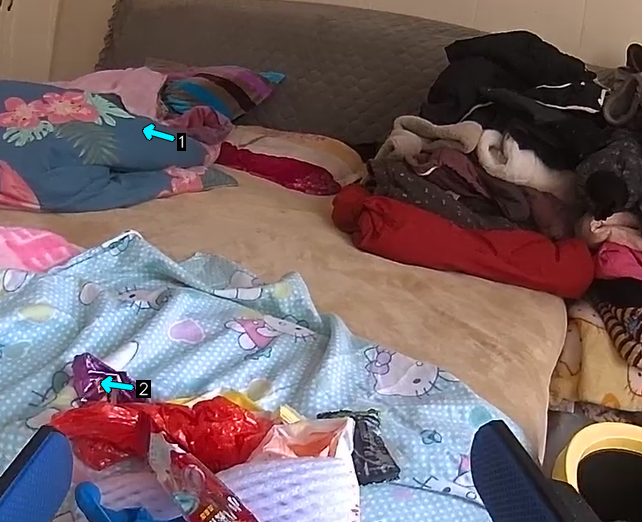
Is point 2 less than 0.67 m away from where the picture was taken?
Yes.
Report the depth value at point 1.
0.97 m.
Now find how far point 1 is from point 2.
0.78 m.
